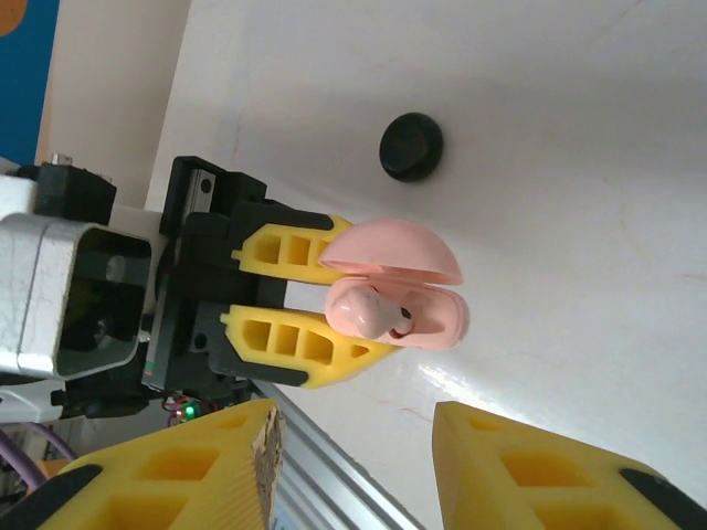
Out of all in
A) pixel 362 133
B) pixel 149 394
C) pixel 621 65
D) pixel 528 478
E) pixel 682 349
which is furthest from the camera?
pixel 149 394

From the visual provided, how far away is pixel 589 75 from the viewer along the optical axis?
245mm

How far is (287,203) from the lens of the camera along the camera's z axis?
414 mm

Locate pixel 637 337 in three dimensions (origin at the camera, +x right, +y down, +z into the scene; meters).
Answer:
(0.148, 0.037, 0.222)

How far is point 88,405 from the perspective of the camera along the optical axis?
38.9 cm

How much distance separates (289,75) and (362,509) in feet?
1.29

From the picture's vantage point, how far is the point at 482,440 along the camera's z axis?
0.235 feet

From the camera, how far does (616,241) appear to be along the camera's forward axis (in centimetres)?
23.1

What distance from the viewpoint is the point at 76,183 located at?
0.12m

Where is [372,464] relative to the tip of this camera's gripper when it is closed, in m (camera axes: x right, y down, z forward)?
(0.015, 0.119, 0.237)

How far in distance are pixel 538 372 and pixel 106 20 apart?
0.67 metres

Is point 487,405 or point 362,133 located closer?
point 487,405

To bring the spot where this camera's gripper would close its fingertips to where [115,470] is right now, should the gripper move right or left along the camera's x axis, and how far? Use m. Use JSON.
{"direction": "left", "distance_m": 0.035}

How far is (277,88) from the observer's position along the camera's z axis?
0.44 m

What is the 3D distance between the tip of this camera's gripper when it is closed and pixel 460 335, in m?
0.05

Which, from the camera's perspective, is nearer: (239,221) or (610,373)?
(239,221)

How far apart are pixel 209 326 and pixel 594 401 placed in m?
0.20

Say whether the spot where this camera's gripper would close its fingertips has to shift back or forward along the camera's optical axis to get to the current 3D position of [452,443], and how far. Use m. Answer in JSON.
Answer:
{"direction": "back", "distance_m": 0.017}

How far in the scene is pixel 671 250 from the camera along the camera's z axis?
0.21m

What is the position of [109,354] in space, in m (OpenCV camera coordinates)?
(-0.074, 0.028, 0.133)

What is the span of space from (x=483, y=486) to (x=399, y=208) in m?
0.28

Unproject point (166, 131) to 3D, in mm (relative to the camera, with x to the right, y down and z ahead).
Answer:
(-257, -185, 599)

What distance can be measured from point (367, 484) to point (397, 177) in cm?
23.4

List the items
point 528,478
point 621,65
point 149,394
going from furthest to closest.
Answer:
1. point 149,394
2. point 621,65
3. point 528,478

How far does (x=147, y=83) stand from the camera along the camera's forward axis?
63.7cm

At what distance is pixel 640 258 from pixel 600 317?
0.04 m
